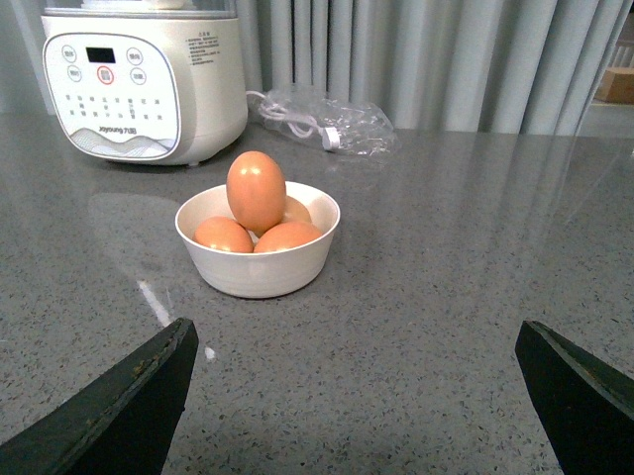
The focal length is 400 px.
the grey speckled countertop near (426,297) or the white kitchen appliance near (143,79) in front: the grey speckled countertop
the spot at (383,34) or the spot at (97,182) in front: the spot at (97,182)
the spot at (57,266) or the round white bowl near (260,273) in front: the round white bowl near (260,273)
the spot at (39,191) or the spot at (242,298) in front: the spot at (242,298)
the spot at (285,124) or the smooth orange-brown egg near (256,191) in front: the smooth orange-brown egg near (256,191)
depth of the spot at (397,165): 523 millimetres
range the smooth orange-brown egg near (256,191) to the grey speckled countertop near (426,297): 142 millimetres
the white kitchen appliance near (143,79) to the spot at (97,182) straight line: 130 millimetres
